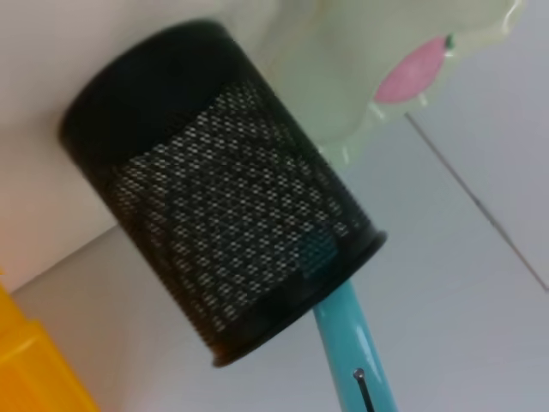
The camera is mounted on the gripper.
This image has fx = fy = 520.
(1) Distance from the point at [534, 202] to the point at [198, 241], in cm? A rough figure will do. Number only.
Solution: 38
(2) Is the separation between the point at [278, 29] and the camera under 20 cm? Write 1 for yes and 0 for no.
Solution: 0
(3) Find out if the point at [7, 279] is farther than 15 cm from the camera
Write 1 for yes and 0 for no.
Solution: 1
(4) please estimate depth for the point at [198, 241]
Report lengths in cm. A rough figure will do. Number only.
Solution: 17
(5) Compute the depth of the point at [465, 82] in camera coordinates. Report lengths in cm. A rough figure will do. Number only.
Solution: 48
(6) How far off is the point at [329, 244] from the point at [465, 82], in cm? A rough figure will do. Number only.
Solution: 36
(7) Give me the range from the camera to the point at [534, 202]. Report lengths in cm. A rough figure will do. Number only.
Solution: 46
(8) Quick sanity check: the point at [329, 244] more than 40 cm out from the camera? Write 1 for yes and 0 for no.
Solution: 0
